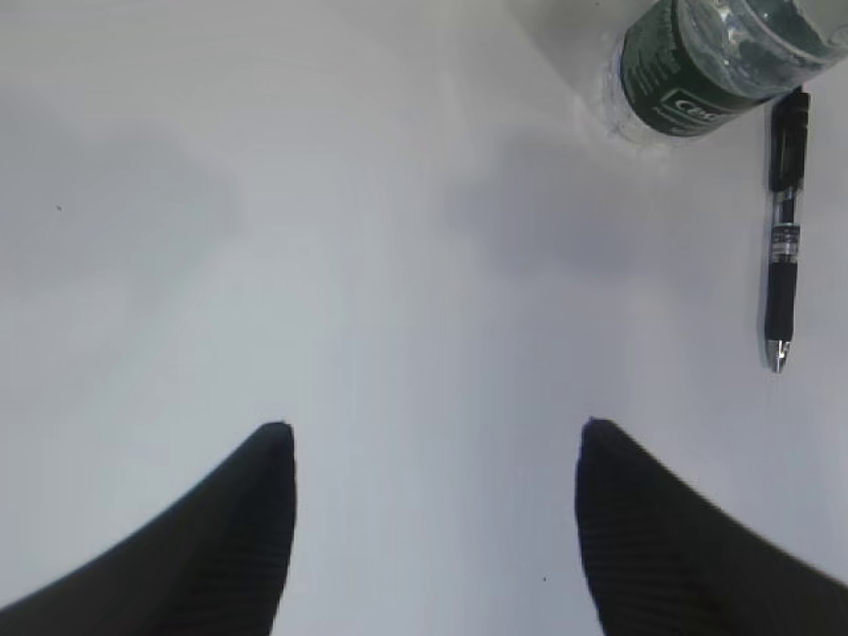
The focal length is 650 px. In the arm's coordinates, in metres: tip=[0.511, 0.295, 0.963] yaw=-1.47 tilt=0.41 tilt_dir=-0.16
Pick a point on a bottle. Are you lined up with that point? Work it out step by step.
Bottle: pixel (696, 62)
Where the gripper would land: (385, 376)
Gap right in the image ≈ 0.109 m
Gap up in the image ≈ 0.124 m
Image right, in the arm's axes = (cos(yaw), sin(yaw)) = (cos(-1.47), sin(-1.47)) = (0.101, -0.995)
Image up, in the arm's axes = (-sin(yaw), cos(yaw)) = (0.995, 0.101)
Move = gap right × image right + gap up × image up = 0.109 × (0.101, -0.995) + 0.124 × (0.995, 0.101) = (0.134, -0.096) m
New position = tip + move = (0.511, 0.295) + (0.134, -0.096) = (0.645, 0.199) m
Length of the move = √(0.134² + (-0.096)²) = 0.165 m
Lined up (within 0.02 m)? 0.165 ≥ 0.02, so no
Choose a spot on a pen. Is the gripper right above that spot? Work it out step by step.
Pen: pixel (790, 115)
Where the gripper would land: (385, 376)
Gap right in the image ≈ 0.197 m
Gap up in the image ≈ 0.130 m
Image right, in the arm's axes = (cos(yaw), sin(yaw)) = (cos(-1.47), sin(-1.47)) = (0.101, -0.995)
Image up, in the arm's axes = (-sin(yaw), cos(yaw)) = (0.995, 0.101)
Move = gap right × image right + gap up × image up = 0.197 × (0.101, -0.995) + 0.130 × (0.995, 0.101) = (0.149, -0.183) m
New position = tip + move = (0.511, 0.295) + (0.149, -0.183) = (0.660, 0.112) m
Length of the move = √(0.149² + (-0.183)²) = 0.236 m
Lined up (within 0.02 m)? 0.236 ≥ 0.02, so no
